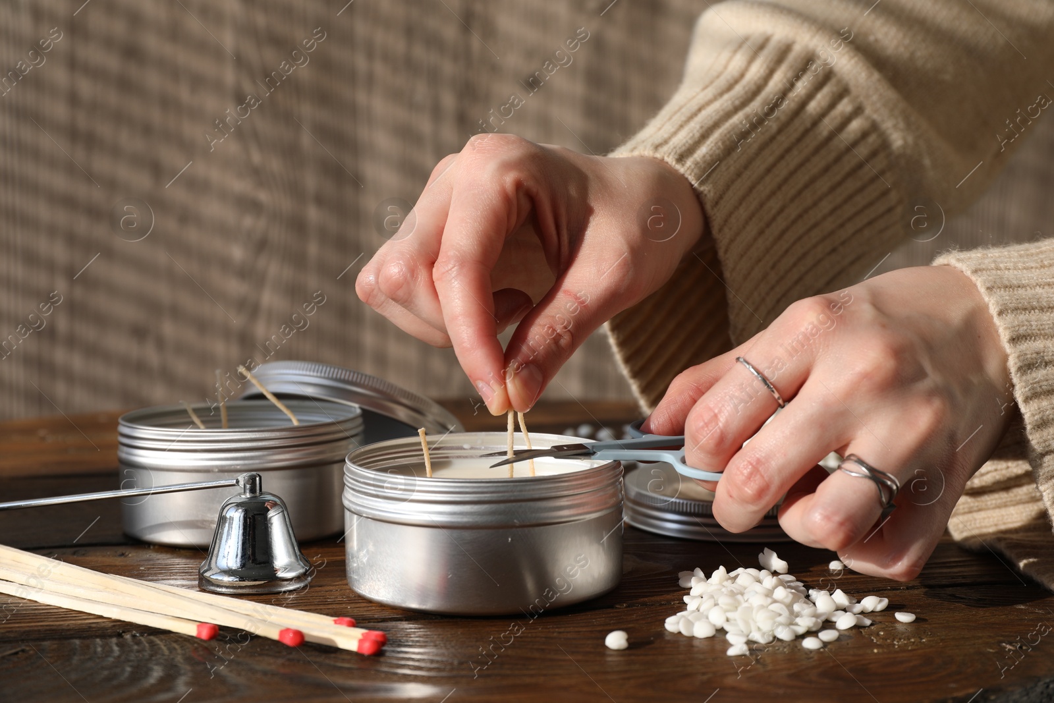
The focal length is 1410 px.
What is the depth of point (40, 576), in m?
0.426
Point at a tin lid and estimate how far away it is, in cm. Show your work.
Position in the image: (360, 393)
Endpoints: (256, 368), (461, 427)
Size in the image = sqrt((461 - 256)^2 + (427 - 368)^2) = 213 px
Real size: about 7.9 cm
Depth = focal length * real size / size in the image = 1410 * 7.9 / 213 = 52.3 cm
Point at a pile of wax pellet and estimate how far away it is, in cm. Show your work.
Position in the image: (767, 607)
Endpoints: (670, 616), (913, 616)
Size in the image = 913 - 670 = 243 px
Real size: about 6.9 cm
Depth = focal length * real size / size in the image = 1410 * 6.9 / 243 = 40.0 cm
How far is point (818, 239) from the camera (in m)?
0.591
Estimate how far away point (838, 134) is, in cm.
58.1
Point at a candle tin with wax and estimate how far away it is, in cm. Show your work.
Position in the image: (481, 527)
Endpoints: (346, 518), (620, 534)
Size in the image = sqrt((620 - 346)^2 + (534 - 518)^2) = 274 px
Real size: about 8.0 cm
Depth = focal length * real size / size in the image = 1410 * 8.0 / 274 = 41.2 cm
